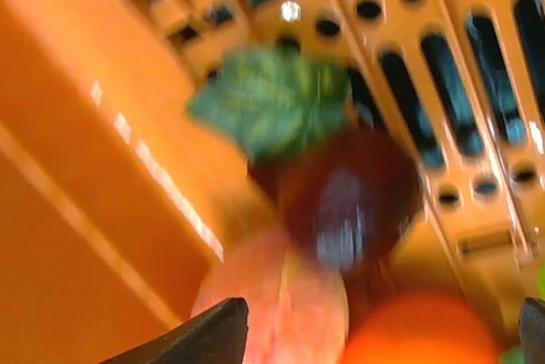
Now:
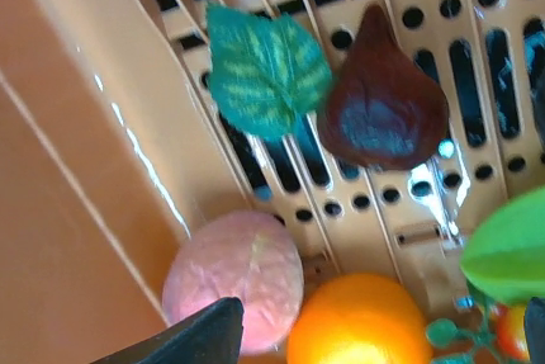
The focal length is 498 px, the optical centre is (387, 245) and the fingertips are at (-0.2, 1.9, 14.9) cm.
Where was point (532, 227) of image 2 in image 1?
out of view
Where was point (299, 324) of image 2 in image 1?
[347, 357]
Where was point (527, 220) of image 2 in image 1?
out of view
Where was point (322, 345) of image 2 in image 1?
out of view
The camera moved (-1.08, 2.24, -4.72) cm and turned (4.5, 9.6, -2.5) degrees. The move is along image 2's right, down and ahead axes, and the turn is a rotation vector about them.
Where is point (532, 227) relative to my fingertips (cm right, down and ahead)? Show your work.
Match in image 1: out of view, so can't triangulate
Depth by eye ≈ 21.8 cm
Right of the camera = (x − centre x) × depth ÷ focal length = (532 − 387) × 21.8 ÷ 498 = 6.3 cm
Down from the camera = (y − centre y) × depth ÷ focal length = (227 − 245) × 21.8 ÷ 498 = -0.8 cm
From the fingertips = (right, down, depth) − fingertips = (6.3, -0.8, 21.8) − (-0.2, 1.9, 14.9) = (6.5, -2.7, 6.9) cm
Is that point where the fingertips would close? no
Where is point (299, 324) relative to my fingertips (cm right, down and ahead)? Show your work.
Match in image 1: (347, 357)
Lens distortion: small
With the camera's turn undone = (347, 357) rotated by (-4.5, -9.6, 2.5) degrees = (253, 399)
Shift in y = 399 − 324 = 75 px
Pixels from centre = 399 − 245 = 154 px
Depth = (focal length × move down − pixels from centre × move ahead) ÷ shift = (498 × 2.24 − 154 × (-4.72)) ÷ 75 = (1115.52 − (-726.88)) ÷ 75 = 1842.4 ÷ 75 = 24.6 cm
Right of the camera = (x − centre x) × depth ÷ focal length = (299 − 387) × 24.6 ÷ 498 = -4.3 cm
Down from the camera = (y − centre y) × depth ÷ focal length = (324 − 245) × 24.6 ÷ 498 = 3.9 cm
From the fingertips = (right, down, depth) − fingertips = (-4.3, 3.9, 24.6) − (-0.2, 1.9, 14.9) = (-4.1, 2.0, 9.7) cm
Is that point where the fingertips would close? no
